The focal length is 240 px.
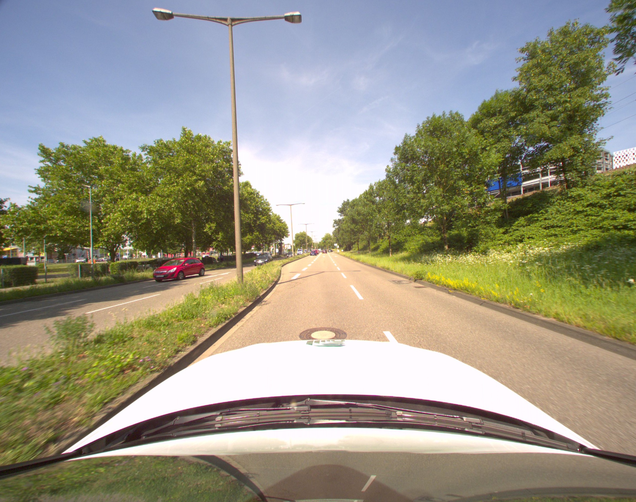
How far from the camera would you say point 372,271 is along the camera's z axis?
1697 cm

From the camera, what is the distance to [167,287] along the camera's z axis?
40.8 ft

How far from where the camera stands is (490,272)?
28.0ft

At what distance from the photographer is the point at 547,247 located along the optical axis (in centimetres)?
1153

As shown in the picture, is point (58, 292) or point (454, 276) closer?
point (454, 276)

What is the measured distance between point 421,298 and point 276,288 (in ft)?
18.3

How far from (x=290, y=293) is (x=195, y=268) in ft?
39.6

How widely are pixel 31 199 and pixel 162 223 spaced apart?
1351cm

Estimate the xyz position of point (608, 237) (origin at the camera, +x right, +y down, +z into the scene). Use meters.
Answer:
(11.81, -0.48, 9.84)

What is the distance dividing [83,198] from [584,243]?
37756 millimetres

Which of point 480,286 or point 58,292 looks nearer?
point 480,286

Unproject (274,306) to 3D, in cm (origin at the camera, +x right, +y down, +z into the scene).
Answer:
(-130, 154, 652)

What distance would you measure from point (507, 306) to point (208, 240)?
144 ft

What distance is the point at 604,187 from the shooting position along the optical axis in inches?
531

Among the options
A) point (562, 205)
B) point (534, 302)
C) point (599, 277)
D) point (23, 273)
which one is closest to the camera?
point (534, 302)

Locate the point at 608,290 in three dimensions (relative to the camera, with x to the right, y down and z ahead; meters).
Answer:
(6.20, 0.88, 5.15)

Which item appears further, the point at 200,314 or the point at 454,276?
the point at 454,276

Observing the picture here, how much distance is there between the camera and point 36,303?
9653 mm

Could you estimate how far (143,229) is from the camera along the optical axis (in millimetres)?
24035

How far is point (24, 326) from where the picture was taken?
5.67 meters

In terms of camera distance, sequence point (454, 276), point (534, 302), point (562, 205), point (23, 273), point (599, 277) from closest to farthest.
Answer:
1. point (534, 302)
2. point (599, 277)
3. point (454, 276)
4. point (562, 205)
5. point (23, 273)

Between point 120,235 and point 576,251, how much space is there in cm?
3558

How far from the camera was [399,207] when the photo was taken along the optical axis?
709 inches
